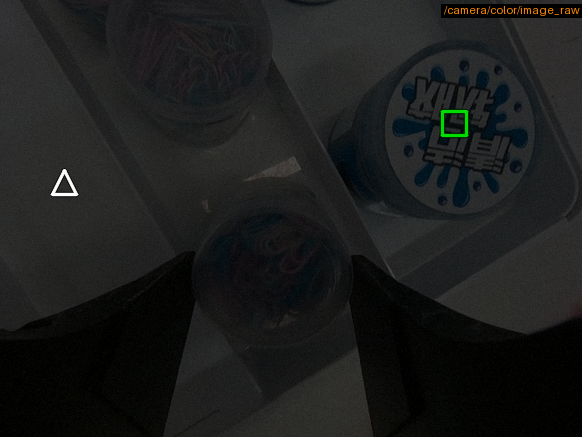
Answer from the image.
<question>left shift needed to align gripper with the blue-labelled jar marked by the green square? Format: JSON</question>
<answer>{"value": false}</answer>
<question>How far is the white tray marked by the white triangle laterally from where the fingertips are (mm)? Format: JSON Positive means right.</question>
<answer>{"right_mm": -103}</answer>
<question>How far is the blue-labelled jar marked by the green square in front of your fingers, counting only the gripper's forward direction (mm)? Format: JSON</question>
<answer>{"value_mm": 25}</answer>
